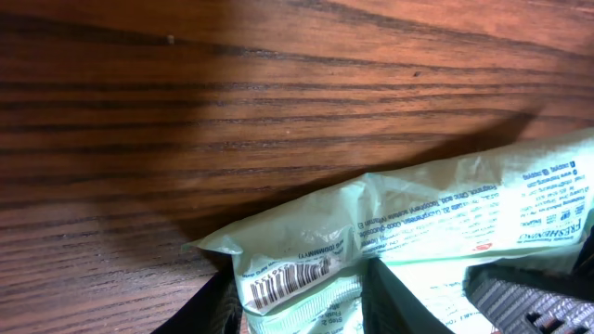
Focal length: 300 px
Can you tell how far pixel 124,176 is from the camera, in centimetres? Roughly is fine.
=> about 7 cm
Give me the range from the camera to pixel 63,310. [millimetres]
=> about 80 mm
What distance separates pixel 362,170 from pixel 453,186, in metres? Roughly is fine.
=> about 0.03 m
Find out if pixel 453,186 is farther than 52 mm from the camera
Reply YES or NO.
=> YES
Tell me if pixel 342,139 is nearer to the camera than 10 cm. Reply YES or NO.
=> YES
